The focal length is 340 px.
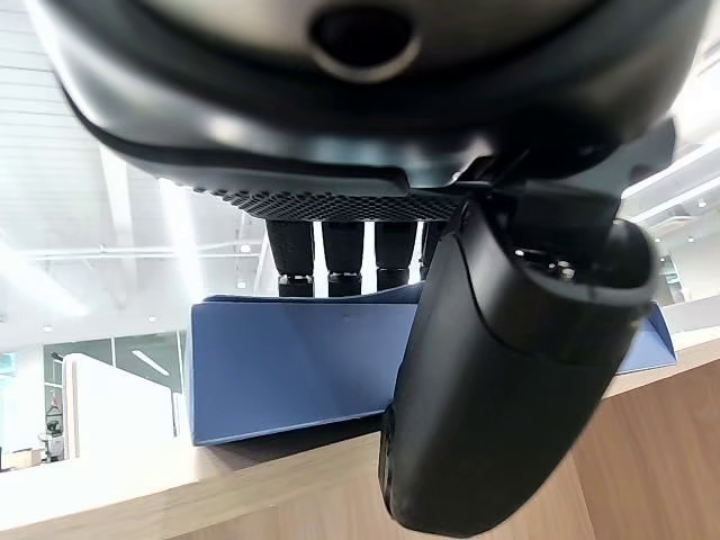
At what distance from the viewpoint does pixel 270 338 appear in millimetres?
102

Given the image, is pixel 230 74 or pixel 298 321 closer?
pixel 230 74

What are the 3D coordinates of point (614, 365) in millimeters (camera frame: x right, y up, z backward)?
(39, -14, -57)

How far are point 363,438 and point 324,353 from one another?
0.029 metres

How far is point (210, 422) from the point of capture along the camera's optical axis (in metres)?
0.090

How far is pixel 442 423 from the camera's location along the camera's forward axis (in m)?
0.067

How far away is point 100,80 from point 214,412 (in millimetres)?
76

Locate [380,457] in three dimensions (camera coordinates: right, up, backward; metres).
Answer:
(0.001, -0.047, -0.092)

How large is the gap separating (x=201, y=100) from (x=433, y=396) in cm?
6.2

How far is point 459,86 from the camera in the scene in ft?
0.148

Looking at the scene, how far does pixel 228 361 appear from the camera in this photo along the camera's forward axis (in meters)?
0.095

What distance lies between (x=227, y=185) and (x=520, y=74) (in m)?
0.051

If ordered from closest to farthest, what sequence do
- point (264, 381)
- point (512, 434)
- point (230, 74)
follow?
point (230, 74) → point (512, 434) → point (264, 381)

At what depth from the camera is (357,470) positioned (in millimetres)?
108

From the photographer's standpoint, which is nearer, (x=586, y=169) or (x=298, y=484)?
(x=586, y=169)

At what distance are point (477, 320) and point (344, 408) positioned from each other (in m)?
0.059

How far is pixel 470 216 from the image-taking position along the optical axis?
5.8cm

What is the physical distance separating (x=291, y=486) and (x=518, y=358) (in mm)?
82

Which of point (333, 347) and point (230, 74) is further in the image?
point (333, 347)

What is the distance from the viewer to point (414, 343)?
7.4 cm

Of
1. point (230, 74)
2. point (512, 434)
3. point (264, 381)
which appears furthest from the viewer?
point (264, 381)

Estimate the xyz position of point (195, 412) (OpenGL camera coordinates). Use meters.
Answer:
(-0.047, -0.034, -0.090)

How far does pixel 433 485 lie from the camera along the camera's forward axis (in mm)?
77
